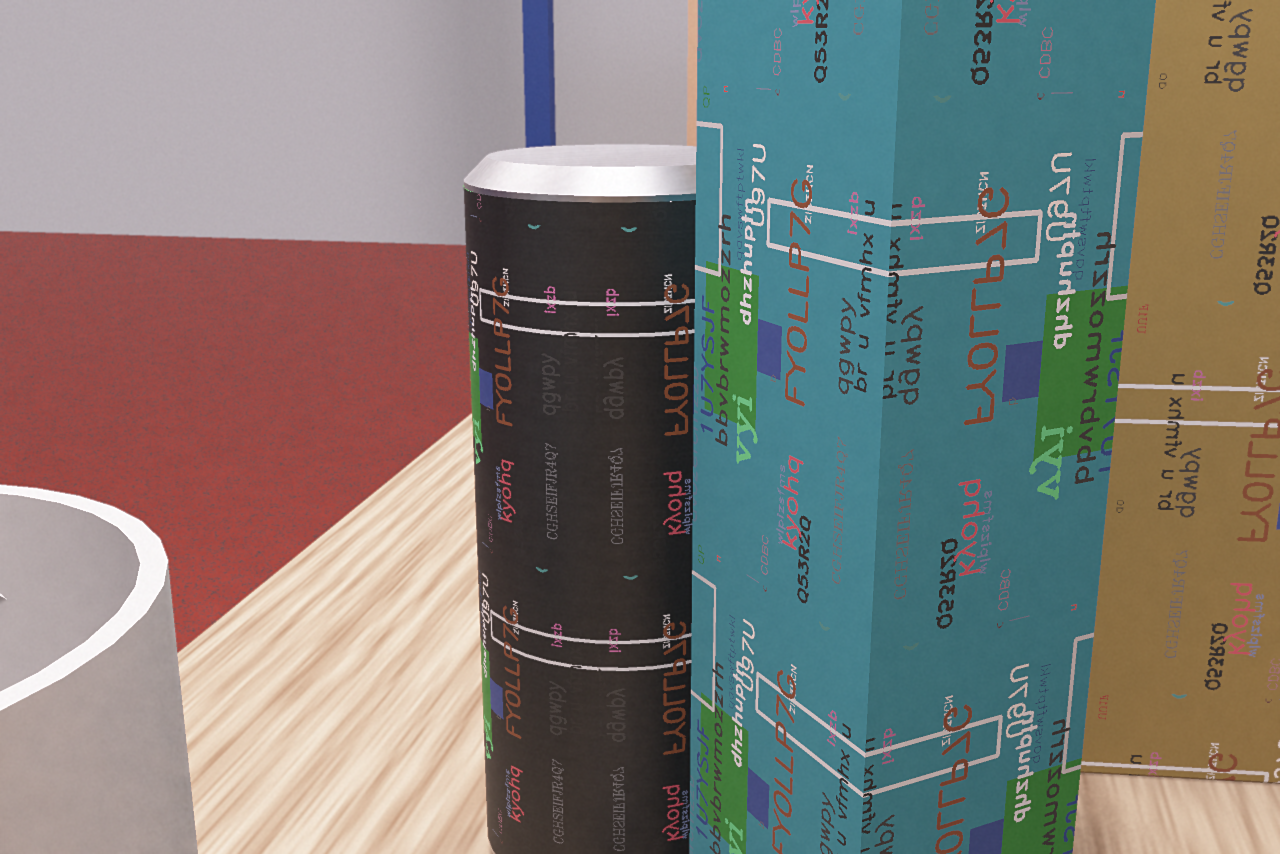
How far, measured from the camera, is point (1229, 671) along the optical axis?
0.285 m

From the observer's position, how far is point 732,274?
0.190m

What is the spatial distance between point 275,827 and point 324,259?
4683mm

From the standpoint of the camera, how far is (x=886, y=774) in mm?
178

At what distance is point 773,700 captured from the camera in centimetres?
19.5

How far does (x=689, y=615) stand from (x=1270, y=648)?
5.23 inches

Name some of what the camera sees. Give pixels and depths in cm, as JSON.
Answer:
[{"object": "can", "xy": [584, 492], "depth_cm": 22.3}]

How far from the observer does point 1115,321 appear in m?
0.177

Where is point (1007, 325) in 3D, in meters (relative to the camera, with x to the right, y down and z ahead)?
(0.045, -0.013, 0.169)

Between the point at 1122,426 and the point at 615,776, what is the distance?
123mm

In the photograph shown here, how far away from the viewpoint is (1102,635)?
0.286 m

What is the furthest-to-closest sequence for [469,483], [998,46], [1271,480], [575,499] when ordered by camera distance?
[469,483], [1271,480], [575,499], [998,46]

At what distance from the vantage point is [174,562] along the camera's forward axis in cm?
204.4

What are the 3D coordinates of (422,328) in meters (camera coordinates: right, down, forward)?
(-0.583, -0.264, 3.667)

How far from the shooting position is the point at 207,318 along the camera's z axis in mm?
3801

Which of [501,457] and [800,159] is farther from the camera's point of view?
[501,457]

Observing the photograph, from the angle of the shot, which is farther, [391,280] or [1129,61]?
[391,280]

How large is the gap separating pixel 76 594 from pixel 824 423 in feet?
0.331
